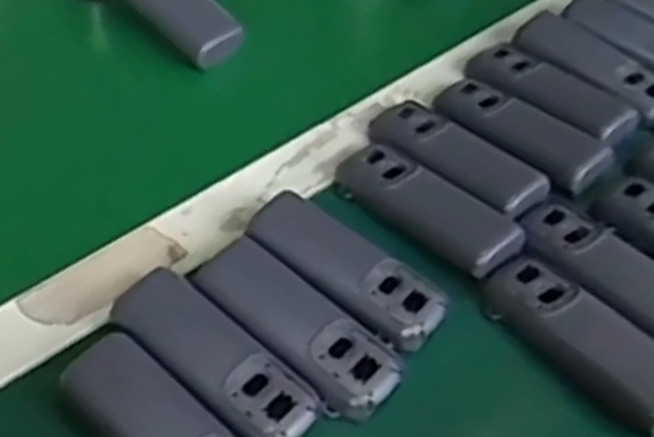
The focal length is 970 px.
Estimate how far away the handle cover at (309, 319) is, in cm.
46.9
